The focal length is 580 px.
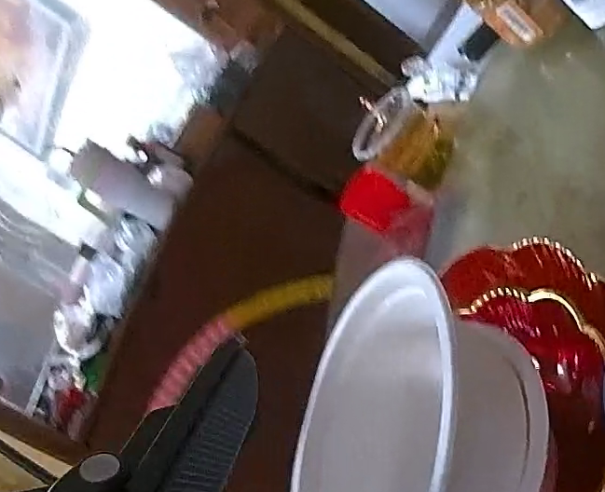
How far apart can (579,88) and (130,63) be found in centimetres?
177.2

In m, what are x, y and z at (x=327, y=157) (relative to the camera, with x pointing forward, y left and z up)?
(1.496, -0.064, 0.230)

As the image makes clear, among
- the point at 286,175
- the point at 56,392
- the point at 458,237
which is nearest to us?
the point at 458,237

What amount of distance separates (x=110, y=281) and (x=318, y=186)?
0.58m

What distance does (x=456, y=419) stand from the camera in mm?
155

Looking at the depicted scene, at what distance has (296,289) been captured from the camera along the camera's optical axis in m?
1.19

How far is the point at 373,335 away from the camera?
0.888ft

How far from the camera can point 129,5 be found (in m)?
1.70

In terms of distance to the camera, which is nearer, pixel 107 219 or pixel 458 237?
pixel 458 237

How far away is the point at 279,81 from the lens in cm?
148.2

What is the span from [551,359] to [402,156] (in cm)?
30.5

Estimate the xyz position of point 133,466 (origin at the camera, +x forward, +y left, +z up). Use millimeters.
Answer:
(87, 29, -36)

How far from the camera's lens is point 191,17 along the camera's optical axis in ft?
5.34

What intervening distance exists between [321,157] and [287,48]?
32.8 cm

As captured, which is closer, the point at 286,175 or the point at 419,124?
the point at 419,124

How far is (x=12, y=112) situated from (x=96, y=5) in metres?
0.68

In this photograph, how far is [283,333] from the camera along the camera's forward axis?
1.18 metres

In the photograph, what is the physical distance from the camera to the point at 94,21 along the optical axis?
5.957ft

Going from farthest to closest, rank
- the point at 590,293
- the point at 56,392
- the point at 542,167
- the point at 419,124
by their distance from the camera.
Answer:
the point at 56,392
the point at 419,124
the point at 542,167
the point at 590,293

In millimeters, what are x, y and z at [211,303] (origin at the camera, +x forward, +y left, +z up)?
(1211, 196, -121)

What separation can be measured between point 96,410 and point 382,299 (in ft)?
3.13

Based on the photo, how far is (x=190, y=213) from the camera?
125.7 cm
